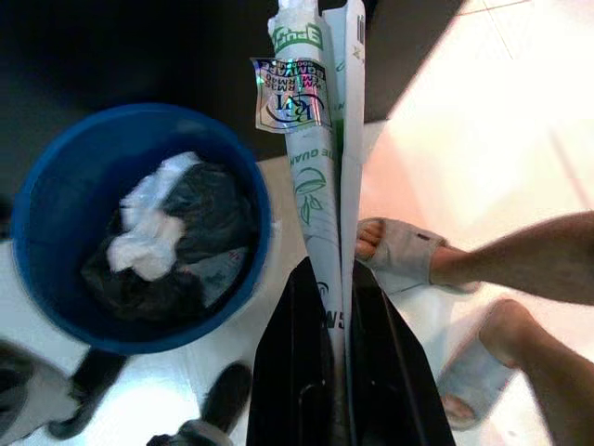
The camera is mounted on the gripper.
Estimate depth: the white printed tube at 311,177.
around 85 millimeters

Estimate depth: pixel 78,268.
around 530 millimeters

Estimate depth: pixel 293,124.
around 97 millimeters

